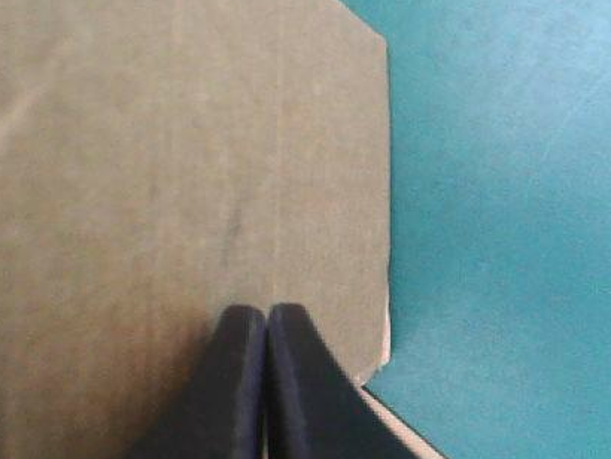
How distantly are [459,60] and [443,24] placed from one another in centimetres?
1.2

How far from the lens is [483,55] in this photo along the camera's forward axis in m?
0.23

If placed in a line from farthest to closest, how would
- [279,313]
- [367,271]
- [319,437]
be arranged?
[367,271] > [279,313] > [319,437]

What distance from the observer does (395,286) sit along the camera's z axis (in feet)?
0.79

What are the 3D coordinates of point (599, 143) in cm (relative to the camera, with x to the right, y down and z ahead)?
(8.5, -2.5, 22.0)

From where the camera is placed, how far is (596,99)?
219 mm

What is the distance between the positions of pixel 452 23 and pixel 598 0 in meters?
0.04

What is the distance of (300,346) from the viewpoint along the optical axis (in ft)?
0.34

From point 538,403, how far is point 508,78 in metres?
0.10

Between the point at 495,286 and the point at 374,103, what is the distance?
6.7cm

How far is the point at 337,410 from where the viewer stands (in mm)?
89

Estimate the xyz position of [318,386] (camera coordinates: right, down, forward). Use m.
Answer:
(0.001, 0.019, 0.094)

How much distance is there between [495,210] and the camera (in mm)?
230

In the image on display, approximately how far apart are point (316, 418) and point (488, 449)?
0.16 m

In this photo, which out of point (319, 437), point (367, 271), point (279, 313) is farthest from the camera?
point (367, 271)

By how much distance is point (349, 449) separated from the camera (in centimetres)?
8.1

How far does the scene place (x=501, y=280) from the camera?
0.23 metres

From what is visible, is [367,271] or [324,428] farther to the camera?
[367,271]

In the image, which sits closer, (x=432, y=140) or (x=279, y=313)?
(x=279, y=313)

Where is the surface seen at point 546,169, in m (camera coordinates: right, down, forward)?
(0.071, -0.018, 0.225)

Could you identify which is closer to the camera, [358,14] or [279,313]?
[279,313]

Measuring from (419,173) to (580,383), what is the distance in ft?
0.25

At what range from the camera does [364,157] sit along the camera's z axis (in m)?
0.21
